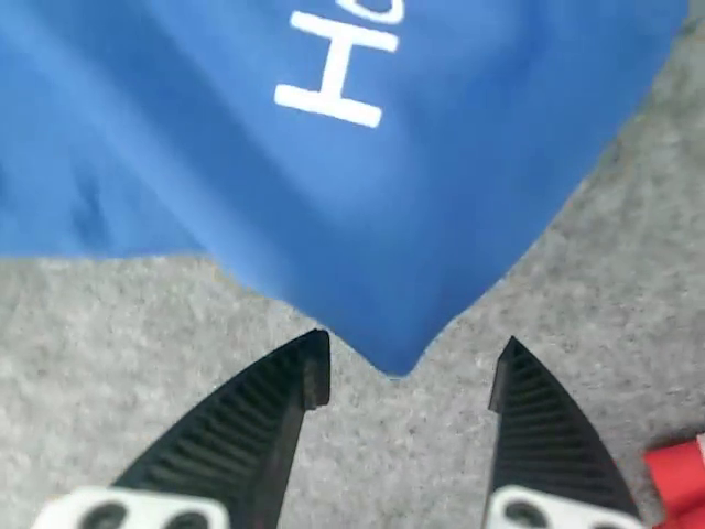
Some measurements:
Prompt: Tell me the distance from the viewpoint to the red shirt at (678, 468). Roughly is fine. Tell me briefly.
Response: I'd say 17 cm.

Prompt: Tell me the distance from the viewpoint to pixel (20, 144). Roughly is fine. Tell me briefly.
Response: I'd say 13 cm.

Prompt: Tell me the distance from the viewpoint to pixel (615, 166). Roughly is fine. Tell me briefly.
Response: I'd say 13 cm.

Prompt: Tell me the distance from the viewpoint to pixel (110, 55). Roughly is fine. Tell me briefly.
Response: I'd say 12 cm.

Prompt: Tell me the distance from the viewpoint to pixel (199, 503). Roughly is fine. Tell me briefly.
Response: I'd say 7 cm.

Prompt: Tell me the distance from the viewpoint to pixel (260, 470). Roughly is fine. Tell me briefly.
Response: I'd say 9 cm.

